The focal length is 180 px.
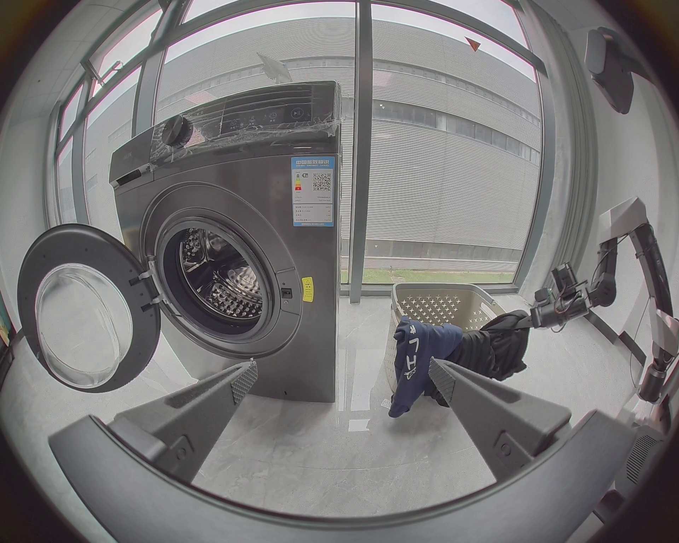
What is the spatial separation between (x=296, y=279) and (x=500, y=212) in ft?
4.917

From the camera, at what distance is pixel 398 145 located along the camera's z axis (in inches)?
34.64

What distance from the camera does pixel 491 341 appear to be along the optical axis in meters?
0.413

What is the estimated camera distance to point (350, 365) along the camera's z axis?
2.361 ft

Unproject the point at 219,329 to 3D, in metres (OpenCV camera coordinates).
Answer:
(-0.333, 0.164, 0.444)

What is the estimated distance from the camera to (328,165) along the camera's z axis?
0.254 meters

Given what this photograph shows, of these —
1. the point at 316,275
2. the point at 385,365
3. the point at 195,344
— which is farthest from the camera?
the point at 385,365

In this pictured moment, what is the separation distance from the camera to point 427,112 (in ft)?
2.565

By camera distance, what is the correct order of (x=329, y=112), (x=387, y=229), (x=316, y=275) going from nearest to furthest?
(x=329, y=112)
(x=316, y=275)
(x=387, y=229)

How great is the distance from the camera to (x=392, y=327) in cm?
61.3

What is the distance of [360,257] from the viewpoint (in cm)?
100.7

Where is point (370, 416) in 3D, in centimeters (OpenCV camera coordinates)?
(10.4, 49.3, 51.8)

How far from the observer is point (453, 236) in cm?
111.4

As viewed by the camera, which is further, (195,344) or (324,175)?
(195,344)

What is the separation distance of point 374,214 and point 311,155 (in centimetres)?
86.2

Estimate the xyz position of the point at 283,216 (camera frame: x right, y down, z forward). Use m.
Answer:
(-0.091, -0.090, 0.289)

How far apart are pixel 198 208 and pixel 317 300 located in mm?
298

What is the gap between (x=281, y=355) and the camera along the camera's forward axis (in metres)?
0.436

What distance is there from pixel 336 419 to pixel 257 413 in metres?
0.271

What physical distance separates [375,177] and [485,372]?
1035mm

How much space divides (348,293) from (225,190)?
98.1 centimetres

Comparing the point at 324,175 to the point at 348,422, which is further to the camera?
the point at 348,422

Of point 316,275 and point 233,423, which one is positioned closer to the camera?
point 316,275
